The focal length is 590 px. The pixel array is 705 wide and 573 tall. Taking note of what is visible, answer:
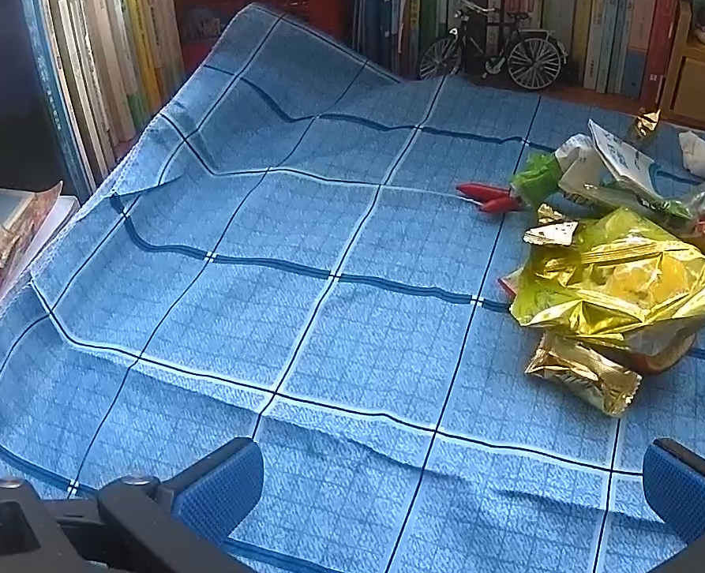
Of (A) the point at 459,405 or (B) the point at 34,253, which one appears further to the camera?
(B) the point at 34,253

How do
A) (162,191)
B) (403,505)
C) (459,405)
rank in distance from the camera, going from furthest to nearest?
(162,191) → (459,405) → (403,505)

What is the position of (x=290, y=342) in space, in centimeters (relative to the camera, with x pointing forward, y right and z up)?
(41.1, -4.4, -3.8)

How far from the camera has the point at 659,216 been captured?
1.341 ft

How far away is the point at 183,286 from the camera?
45.8cm

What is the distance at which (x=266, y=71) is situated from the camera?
60.6 cm

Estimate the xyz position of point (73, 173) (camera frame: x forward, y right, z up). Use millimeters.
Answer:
(512, -270, 106)

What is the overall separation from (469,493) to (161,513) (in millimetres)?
264

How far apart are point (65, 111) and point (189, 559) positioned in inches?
21.30

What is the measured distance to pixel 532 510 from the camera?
0.997ft

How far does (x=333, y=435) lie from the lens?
35.5 cm

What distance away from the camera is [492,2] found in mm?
590

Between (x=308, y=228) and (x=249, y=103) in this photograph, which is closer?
(x=308, y=228)

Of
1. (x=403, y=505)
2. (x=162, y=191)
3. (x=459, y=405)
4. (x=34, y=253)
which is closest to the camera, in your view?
(x=403, y=505)

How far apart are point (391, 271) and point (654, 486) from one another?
1.102 ft

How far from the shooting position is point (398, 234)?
469mm

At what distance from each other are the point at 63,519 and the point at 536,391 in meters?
0.32

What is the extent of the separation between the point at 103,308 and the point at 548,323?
0.34 meters

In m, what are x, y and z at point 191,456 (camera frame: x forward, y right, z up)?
(0.356, -0.105, -0.106)

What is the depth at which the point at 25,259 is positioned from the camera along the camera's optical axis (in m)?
0.43

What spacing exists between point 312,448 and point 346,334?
0.09m

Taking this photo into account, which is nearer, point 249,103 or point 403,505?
point 403,505

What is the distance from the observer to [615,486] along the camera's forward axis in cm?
30.6
